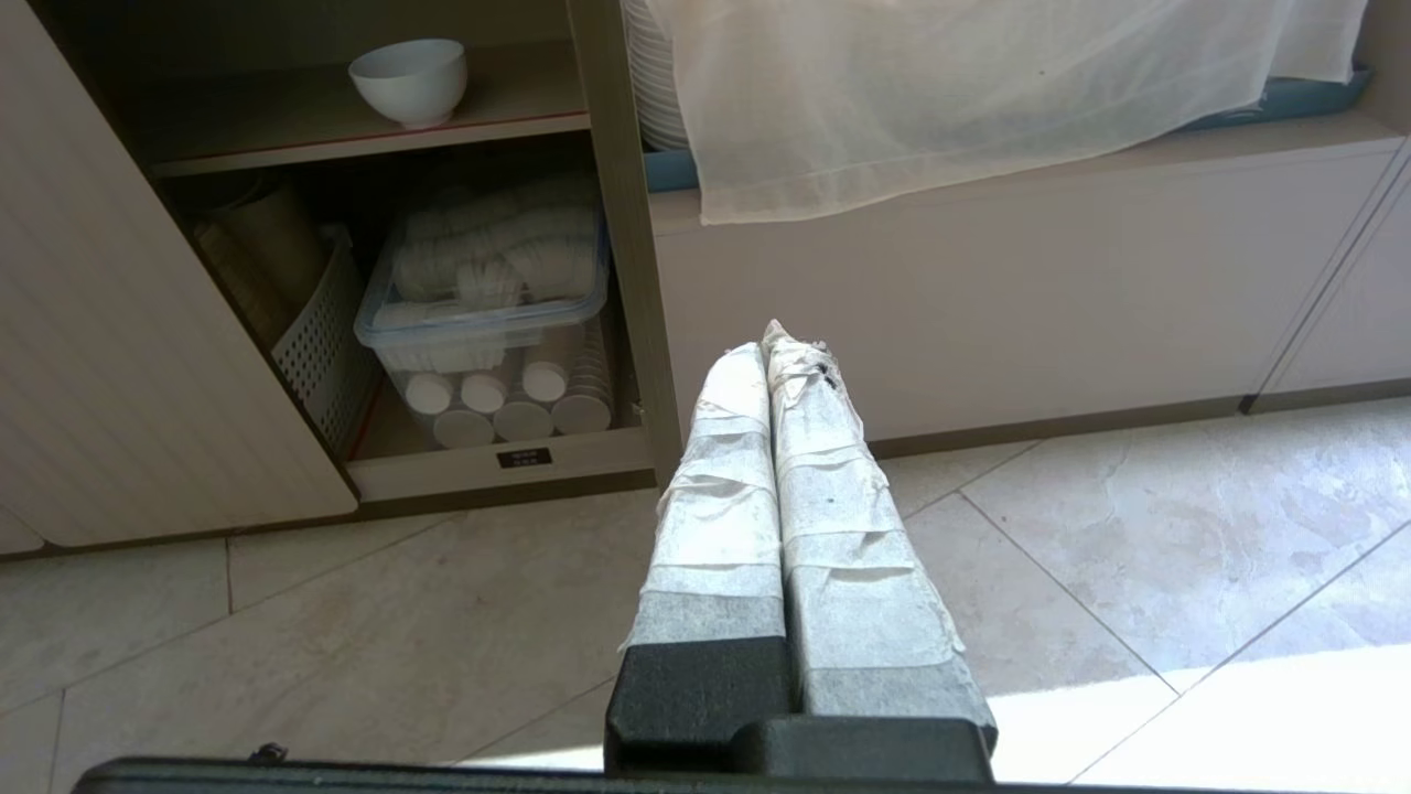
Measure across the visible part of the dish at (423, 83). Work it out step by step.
Real size ≈ 10.6 cm
Edges: (359, 93), (467, 77)
Apparent size = √((467 - 359)² + (93 - 77)²) = 109 px
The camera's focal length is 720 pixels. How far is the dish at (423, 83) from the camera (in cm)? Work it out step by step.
Depth = focal length × real size / apparent size = 720 × 10.6 / 109 = 70.0 cm
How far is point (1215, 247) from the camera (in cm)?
84.0
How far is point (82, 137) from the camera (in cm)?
59.2
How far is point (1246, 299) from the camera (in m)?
0.900
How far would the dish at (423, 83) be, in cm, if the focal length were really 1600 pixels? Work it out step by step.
Depth = focal length × real size / apparent size = 1600 × 10.6 / 109 = 155.6 cm
